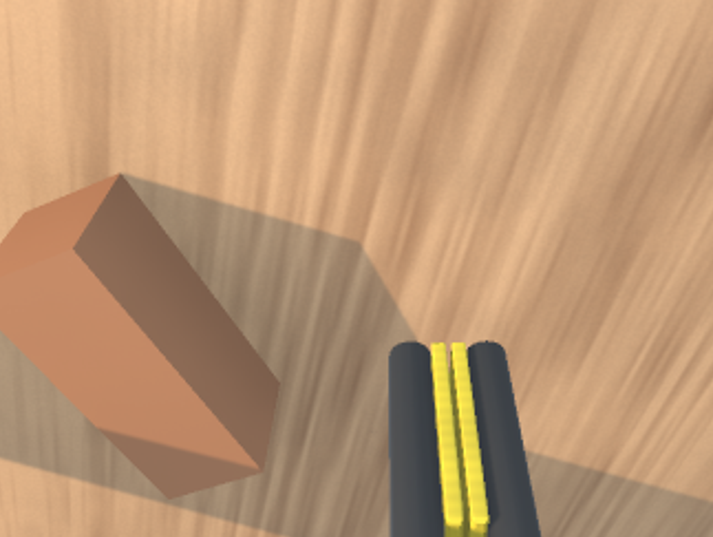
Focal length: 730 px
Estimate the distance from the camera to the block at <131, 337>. roughly 153 millimetres
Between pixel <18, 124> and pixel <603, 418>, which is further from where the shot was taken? pixel <603, 418>
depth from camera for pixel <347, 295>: roughly 179 millimetres
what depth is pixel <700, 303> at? roughly 175 millimetres
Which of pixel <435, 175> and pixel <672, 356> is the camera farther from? pixel <672, 356>
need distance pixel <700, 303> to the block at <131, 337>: roughly 131 millimetres
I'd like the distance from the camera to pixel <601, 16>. roughly 131 millimetres
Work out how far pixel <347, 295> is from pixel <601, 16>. roughly 87 millimetres
